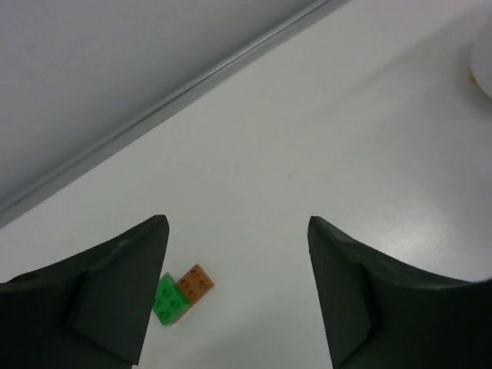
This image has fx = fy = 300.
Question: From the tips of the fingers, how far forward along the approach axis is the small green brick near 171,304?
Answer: Around 25 mm to go.

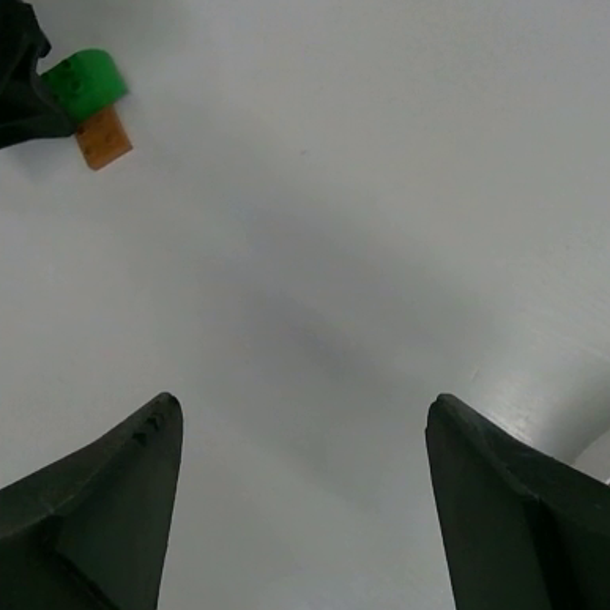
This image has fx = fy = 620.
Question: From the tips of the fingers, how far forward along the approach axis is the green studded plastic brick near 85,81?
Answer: Around 293 mm to go.

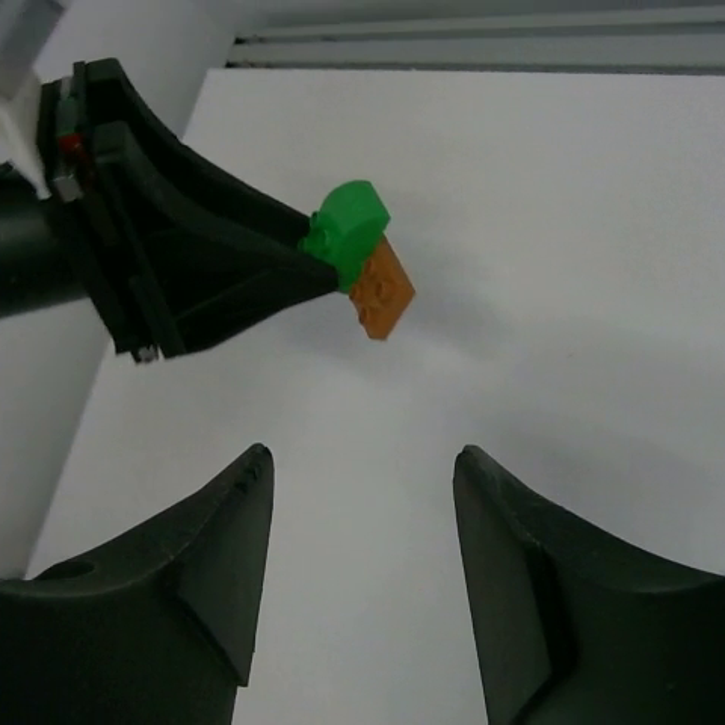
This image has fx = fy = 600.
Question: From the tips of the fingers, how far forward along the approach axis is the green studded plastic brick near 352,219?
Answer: Around 151 mm to go.

